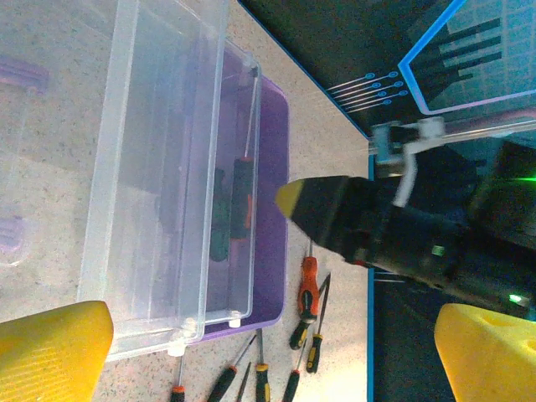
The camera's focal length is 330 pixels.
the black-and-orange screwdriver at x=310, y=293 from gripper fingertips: 0.433 meters
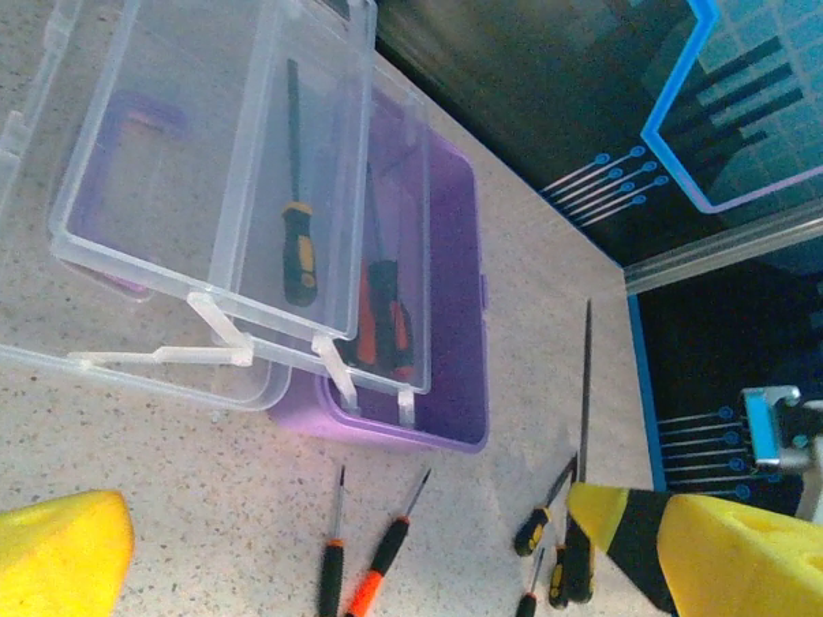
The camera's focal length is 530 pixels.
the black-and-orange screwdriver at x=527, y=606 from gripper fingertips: 0.438 meters
